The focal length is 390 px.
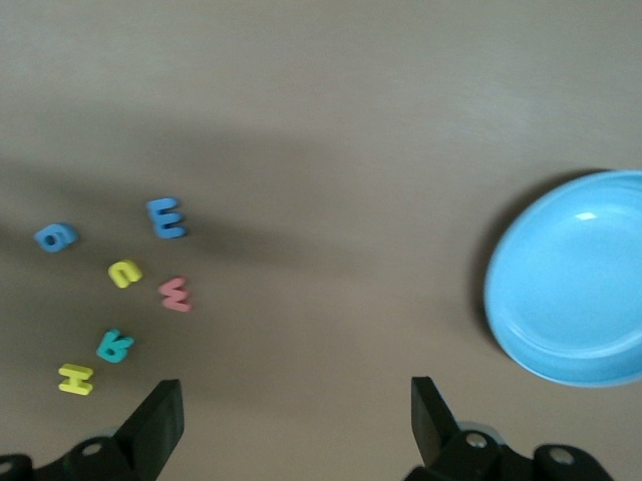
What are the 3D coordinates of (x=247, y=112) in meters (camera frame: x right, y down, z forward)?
(-0.064, -0.110, 0.328)

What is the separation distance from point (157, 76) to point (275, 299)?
0.728 ft

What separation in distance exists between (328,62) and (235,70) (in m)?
0.077

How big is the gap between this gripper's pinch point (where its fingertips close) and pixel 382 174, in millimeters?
218

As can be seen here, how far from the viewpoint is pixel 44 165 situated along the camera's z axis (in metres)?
0.352

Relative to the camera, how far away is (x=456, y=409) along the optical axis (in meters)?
0.401

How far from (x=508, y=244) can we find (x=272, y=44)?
0.256m

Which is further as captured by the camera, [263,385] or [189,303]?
[263,385]

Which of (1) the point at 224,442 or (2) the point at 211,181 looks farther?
(1) the point at 224,442

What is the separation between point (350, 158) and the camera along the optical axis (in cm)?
33.4

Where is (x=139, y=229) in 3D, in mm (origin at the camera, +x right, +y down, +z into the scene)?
(-173, -11, 365)

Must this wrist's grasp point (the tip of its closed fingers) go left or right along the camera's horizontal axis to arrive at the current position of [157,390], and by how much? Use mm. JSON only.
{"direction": "left", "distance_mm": 48}

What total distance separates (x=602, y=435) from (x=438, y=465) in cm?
42.7

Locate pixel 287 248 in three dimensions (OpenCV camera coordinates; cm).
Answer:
(-3.3, 0.6, 36.1)

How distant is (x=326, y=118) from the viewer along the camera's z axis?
326 millimetres

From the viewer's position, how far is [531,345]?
0.363m

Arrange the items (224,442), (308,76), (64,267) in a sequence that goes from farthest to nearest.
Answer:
(224,442) > (64,267) > (308,76)

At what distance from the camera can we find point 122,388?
421mm

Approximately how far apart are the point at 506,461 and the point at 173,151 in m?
0.331

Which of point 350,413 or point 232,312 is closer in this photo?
point 232,312

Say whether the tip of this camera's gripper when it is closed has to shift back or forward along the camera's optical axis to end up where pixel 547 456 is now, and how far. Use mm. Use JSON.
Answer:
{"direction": "back", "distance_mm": 68}

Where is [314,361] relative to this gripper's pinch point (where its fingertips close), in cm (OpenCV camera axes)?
(0.2, 6.2, 23.1)

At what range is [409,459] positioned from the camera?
424 millimetres

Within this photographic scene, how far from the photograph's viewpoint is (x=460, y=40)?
30.2 cm

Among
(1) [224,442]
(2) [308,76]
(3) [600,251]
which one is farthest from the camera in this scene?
(1) [224,442]

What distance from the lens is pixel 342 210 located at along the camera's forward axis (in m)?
0.348

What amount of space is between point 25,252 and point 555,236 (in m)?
0.499
